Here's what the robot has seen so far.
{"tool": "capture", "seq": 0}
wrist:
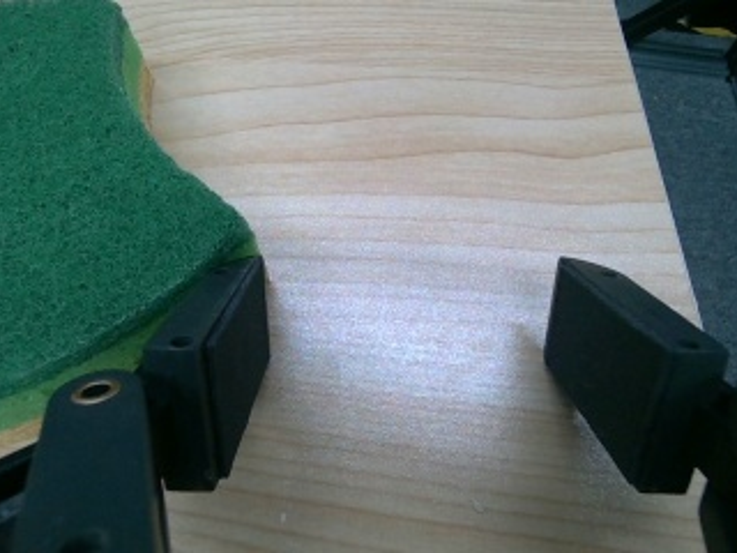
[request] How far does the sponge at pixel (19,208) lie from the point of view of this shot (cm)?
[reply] The sponge at pixel (19,208) sits about 9.2 cm away.
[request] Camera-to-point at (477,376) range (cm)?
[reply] Estimated at 10.9 cm.
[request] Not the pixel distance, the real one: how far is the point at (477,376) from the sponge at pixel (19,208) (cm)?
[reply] ~9.6 cm
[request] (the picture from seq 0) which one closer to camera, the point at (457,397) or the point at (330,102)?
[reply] The closer one is the point at (457,397).
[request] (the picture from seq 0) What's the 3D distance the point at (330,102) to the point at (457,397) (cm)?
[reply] About 9.0 cm, straight-line.
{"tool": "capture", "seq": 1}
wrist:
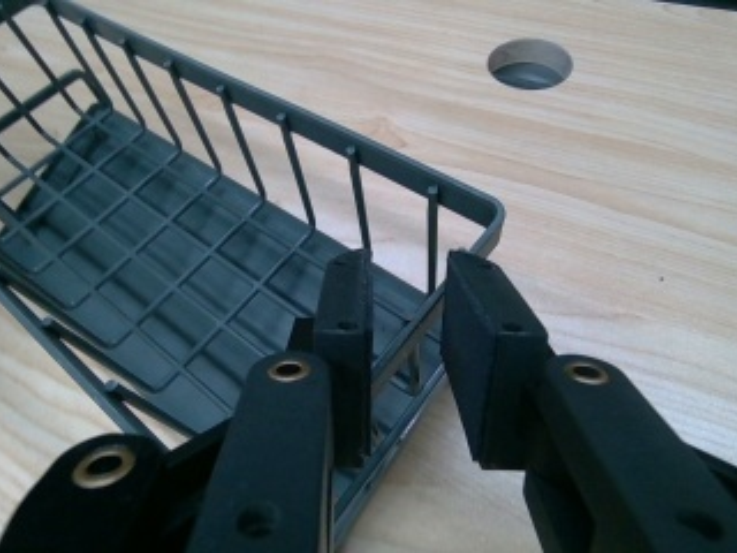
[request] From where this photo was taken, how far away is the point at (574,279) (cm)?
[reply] About 22.2 cm from the camera.
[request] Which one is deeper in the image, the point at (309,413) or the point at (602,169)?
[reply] The point at (602,169) is farther.
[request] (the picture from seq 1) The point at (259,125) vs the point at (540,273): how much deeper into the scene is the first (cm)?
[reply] Looks like 7.3 cm.
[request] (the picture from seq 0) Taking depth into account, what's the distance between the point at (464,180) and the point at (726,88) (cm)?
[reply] 141.1 cm or so.
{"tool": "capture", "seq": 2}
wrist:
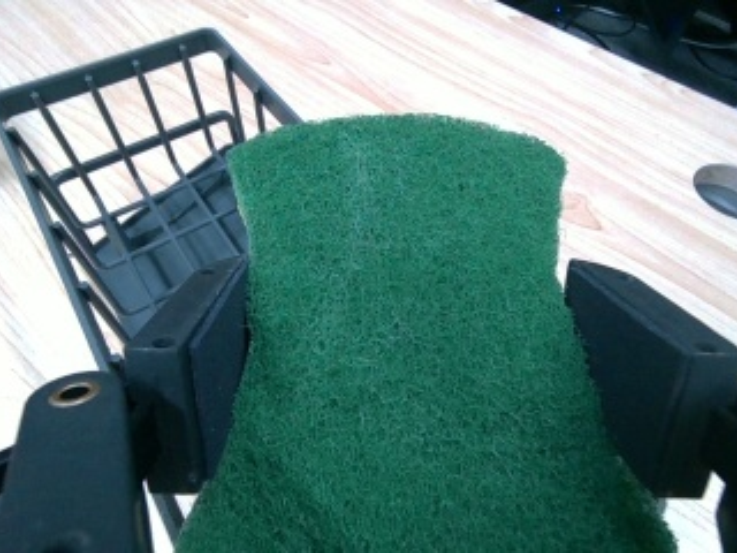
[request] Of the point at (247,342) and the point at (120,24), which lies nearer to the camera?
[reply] The point at (247,342), I think.
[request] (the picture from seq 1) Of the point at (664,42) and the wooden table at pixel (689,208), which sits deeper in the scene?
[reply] I'd go with the point at (664,42).
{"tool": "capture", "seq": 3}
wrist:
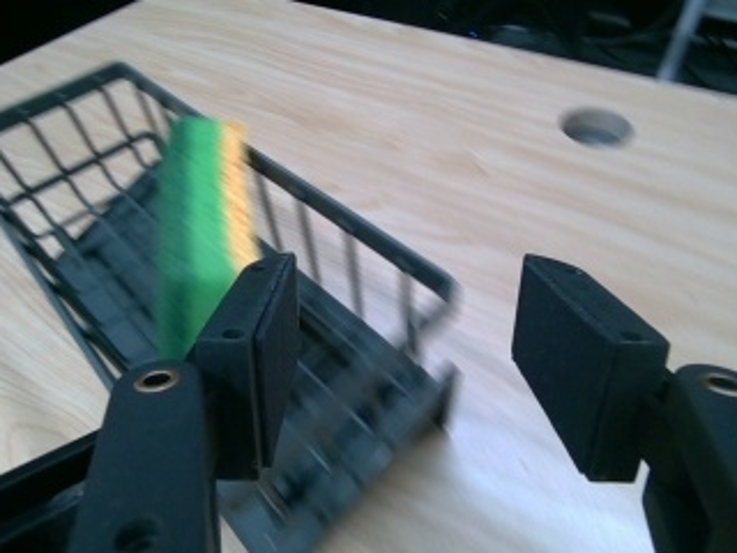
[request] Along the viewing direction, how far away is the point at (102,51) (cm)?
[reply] It's 51.4 cm away.
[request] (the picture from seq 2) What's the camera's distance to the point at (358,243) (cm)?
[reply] I'd say 8.5 cm.
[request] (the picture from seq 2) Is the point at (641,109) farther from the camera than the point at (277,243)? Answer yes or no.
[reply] Yes
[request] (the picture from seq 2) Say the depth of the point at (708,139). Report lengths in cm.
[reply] About 33.6 cm.
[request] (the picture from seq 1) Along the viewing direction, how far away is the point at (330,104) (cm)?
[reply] It's 30.1 cm away.
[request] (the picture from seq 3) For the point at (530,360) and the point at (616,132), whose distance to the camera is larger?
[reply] The farther one is the point at (616,132).
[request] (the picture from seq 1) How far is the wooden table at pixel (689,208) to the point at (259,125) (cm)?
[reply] My estimate is 23.3 cm.
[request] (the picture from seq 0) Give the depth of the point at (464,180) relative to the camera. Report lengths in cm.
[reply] Approximately 13.3 cm.
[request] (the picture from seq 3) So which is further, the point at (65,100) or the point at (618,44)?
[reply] That would be the point at (618,44).
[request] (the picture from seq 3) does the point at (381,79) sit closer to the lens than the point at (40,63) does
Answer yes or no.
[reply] Yes
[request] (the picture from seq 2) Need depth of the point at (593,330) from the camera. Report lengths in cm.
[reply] Depth: 8.3 cm.
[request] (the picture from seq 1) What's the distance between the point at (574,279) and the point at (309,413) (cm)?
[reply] 18.9 cm or so.
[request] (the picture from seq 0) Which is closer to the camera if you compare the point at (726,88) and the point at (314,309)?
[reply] The point at (314,309) is closer to the camera.
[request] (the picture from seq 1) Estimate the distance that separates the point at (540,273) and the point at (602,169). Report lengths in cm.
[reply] About 7.3 cm apart.
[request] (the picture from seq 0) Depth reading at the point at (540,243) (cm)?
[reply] 12.4 cm.
